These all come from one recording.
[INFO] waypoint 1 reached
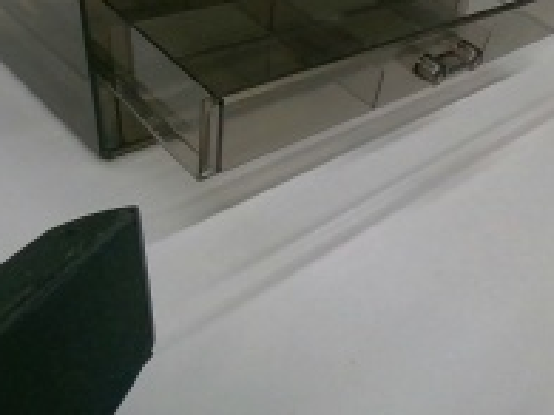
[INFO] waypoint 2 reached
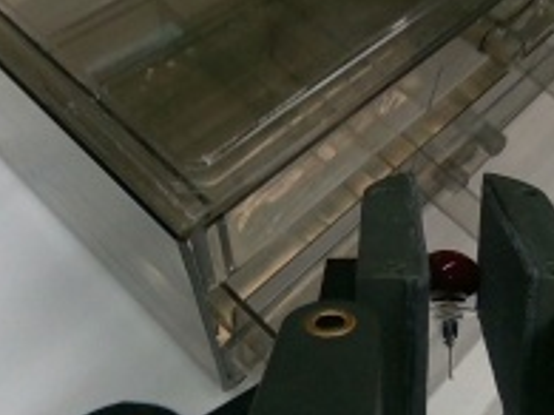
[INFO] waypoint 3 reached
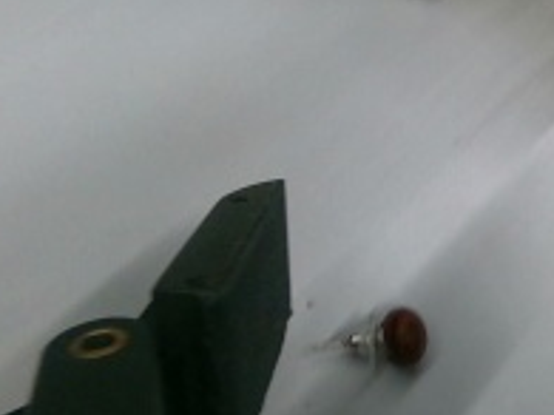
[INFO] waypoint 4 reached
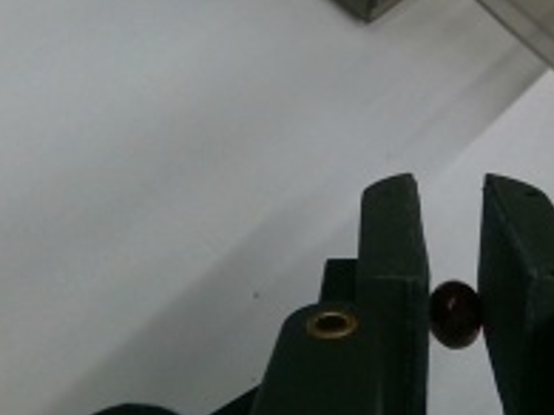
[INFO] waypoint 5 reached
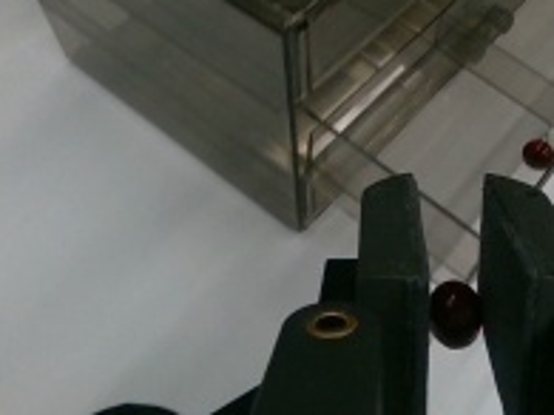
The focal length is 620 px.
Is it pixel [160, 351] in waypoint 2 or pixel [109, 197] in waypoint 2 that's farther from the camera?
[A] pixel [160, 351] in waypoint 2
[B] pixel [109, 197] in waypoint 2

A

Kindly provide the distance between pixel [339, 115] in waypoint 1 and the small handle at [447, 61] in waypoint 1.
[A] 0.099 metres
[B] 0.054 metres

B

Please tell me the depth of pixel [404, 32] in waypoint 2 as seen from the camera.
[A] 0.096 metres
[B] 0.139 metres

B

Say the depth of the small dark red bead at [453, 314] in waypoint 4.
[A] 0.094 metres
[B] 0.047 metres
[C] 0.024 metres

A

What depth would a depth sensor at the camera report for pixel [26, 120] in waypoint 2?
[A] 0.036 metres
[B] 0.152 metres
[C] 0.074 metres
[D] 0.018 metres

B

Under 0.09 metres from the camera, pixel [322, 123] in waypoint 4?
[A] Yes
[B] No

B

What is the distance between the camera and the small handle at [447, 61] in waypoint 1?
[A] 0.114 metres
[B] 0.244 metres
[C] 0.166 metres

B

